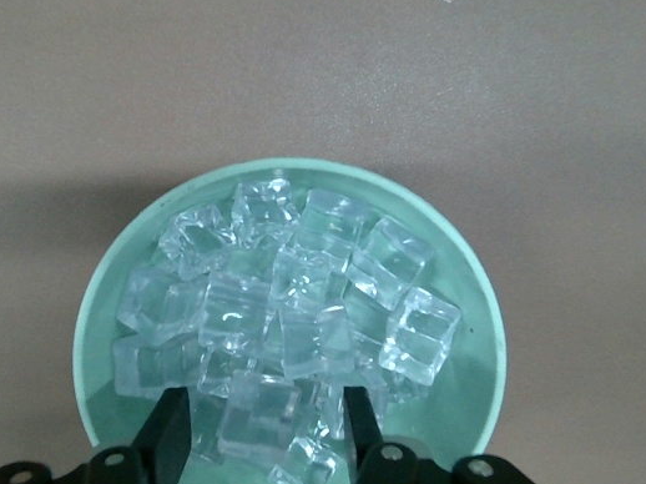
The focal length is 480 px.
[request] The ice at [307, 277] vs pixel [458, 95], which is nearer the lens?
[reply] the ice at [307, 277]
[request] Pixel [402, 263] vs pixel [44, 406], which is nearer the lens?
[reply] pixel [402, 263]
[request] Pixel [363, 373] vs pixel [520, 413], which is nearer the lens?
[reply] pixel [363, 373]
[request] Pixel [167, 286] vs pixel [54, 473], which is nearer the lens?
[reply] pixel [167, 286]
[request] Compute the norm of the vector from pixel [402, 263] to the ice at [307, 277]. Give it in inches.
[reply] 1.3 inches
